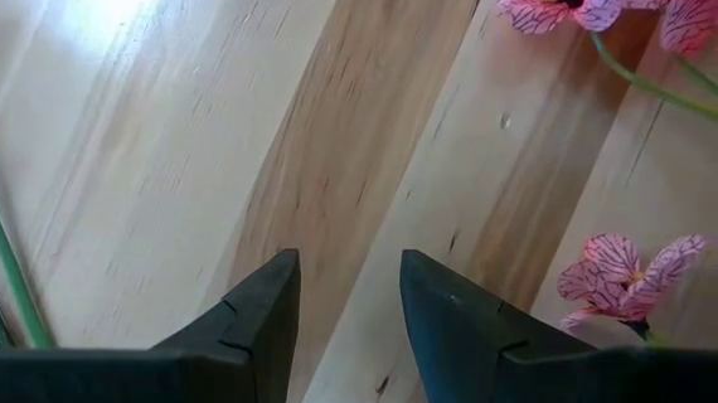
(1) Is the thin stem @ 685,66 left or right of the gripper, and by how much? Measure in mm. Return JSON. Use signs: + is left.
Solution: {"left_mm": -82}
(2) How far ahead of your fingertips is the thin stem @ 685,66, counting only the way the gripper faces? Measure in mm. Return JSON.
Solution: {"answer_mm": 10}
